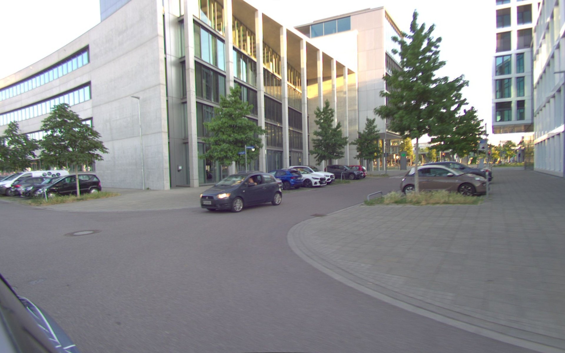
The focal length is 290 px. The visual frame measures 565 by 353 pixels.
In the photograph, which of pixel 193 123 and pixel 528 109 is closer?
pixel 193 123

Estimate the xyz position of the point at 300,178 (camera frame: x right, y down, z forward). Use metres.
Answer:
(1.66, 0.21, 21.78)

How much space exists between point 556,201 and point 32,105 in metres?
50.1

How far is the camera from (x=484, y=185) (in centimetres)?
1260

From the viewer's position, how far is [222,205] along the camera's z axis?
10960 mm

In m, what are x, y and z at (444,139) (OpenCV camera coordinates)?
(12.28, -2.57, 21.70)

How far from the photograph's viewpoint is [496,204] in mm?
9680

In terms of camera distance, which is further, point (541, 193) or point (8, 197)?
point (8, 197)

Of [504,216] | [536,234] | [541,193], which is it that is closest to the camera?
[536,234]

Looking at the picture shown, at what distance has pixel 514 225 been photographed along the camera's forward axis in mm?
6640

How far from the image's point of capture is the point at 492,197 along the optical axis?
11457mm

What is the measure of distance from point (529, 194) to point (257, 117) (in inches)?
944

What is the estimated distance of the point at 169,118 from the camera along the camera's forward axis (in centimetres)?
2502

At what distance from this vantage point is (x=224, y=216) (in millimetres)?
10239

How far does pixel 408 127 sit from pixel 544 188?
28.4 feet

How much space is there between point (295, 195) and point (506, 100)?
44.0 metres

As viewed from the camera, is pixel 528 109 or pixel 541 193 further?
pixel 528 109

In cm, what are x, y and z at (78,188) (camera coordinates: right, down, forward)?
(-1254, 81, 1840)

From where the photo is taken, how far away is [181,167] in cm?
2593

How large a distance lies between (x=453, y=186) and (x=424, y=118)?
338 cm

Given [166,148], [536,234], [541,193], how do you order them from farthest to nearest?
[166,148] > [541,193] > [536,234]

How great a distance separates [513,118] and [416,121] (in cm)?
4467

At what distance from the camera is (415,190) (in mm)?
14022
